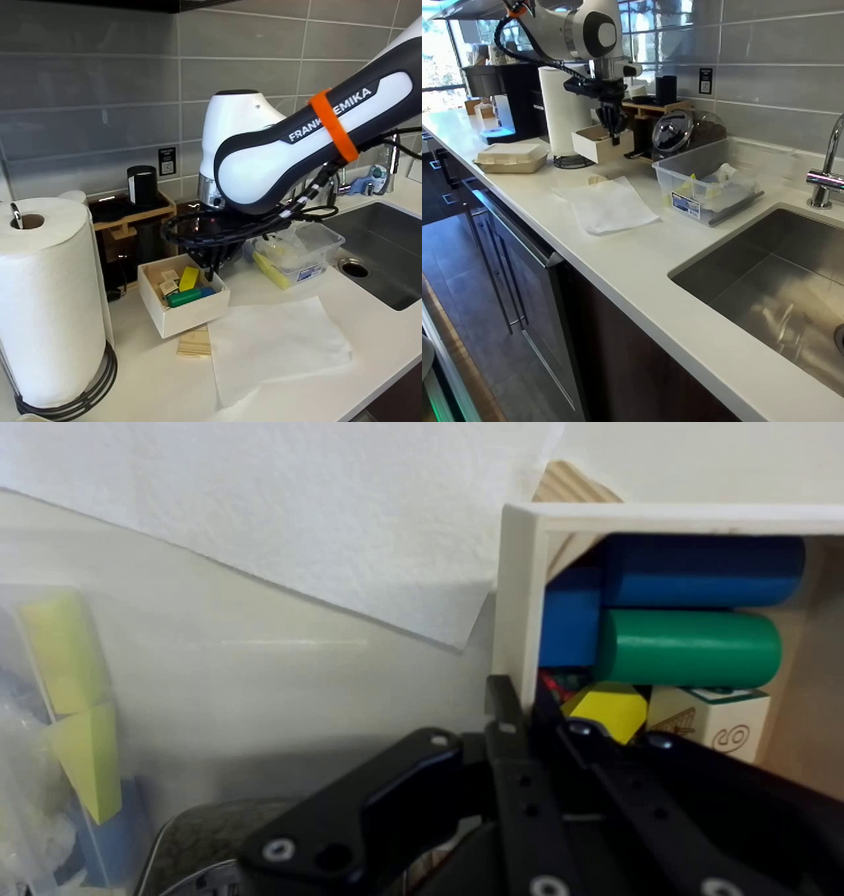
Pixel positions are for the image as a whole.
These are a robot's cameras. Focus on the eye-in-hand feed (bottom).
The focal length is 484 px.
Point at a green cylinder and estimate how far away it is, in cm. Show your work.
Position in the image: (692, 649)
Edge pixels: (686, 685), (689, 610)
Size in pixels = √((689 − 686)² + (685 − 610)²) = 75 px
Real size ≈ 2.7 cm
Depth = focal length × real size ÷ size in pixels = 484 × 2.7 ÷ 75 = 17.4 cm
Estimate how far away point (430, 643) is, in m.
0.29
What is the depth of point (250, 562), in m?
0.26
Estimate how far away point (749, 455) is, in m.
0.26
